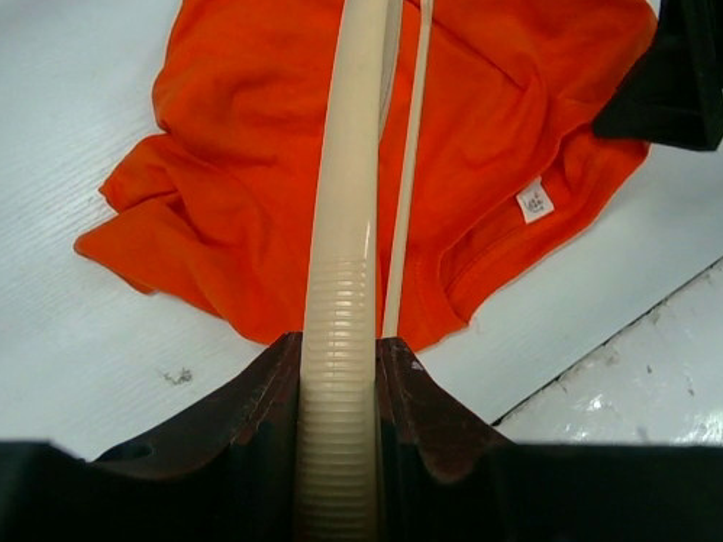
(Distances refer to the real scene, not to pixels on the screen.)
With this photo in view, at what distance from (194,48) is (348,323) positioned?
301mm

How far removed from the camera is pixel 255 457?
81mm

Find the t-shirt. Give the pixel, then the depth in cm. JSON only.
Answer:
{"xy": [239, 142], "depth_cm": 35.5}

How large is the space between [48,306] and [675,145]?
391 mm

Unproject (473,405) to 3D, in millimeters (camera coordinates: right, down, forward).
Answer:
(76, 92, 385)

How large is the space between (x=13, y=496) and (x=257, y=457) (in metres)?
0.05

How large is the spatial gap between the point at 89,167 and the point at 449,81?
247 mm

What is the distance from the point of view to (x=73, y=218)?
0.36m

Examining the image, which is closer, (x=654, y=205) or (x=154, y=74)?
(x=154, y=74)

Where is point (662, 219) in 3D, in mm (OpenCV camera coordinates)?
(224, -38, 418)

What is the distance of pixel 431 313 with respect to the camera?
0.36 meters

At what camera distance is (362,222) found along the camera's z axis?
4.93 inches

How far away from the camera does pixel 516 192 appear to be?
0.39 meters

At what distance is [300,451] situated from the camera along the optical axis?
0.353 ft

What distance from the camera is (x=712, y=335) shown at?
1.353ft

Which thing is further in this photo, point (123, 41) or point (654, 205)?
point (654, 205)

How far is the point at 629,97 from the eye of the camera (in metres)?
0.33
